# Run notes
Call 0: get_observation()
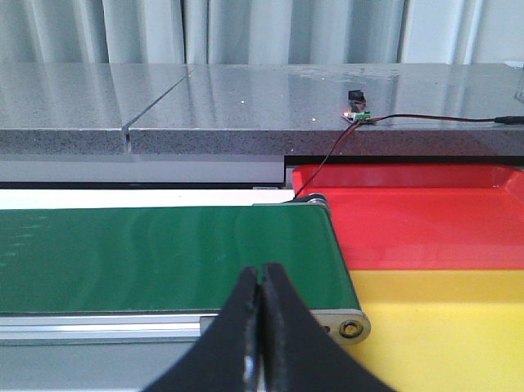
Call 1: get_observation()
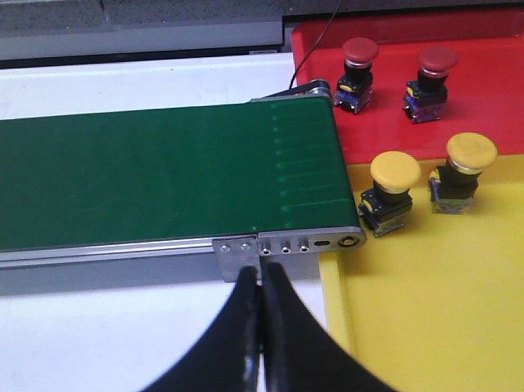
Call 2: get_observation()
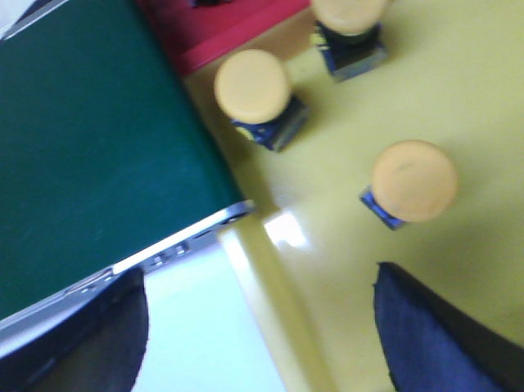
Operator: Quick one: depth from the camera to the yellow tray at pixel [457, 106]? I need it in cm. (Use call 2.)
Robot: 25.6 cm.
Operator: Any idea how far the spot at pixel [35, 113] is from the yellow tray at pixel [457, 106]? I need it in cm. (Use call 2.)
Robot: 25.4 cm.
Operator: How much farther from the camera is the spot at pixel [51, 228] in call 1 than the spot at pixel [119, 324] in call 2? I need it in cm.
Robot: 21.6 cm.
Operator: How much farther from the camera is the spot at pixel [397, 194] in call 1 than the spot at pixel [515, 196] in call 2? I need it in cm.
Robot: 7.4 cm.
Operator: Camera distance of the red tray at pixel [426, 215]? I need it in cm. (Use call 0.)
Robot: 52.3 cm.
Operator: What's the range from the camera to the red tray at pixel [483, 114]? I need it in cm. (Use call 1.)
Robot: 45.3 cm.
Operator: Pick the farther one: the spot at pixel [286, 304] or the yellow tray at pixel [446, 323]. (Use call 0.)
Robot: The yellow tray at pixel [446, 323].
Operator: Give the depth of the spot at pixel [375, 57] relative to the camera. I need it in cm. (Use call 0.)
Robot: 122.5 cm.
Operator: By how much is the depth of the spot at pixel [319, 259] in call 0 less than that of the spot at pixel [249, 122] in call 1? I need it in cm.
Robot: 4.8 cm.
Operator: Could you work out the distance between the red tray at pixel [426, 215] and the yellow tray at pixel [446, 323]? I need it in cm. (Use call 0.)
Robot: 19.9 cm.
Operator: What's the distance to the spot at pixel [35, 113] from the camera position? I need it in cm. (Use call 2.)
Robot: 23.1 cm.
